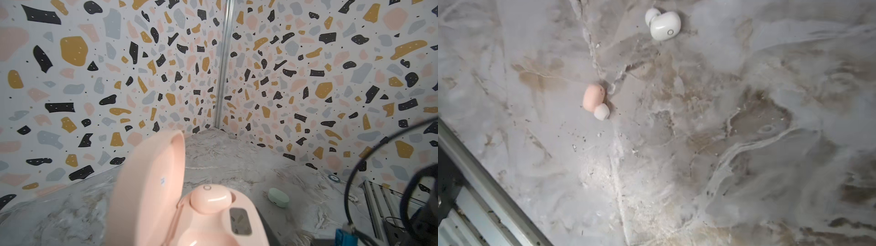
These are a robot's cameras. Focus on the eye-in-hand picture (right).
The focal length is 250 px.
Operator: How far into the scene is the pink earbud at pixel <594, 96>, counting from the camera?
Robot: 7.5 inches
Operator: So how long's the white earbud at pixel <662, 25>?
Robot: 1.0 inches
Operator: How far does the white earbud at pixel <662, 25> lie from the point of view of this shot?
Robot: 6.6 inches
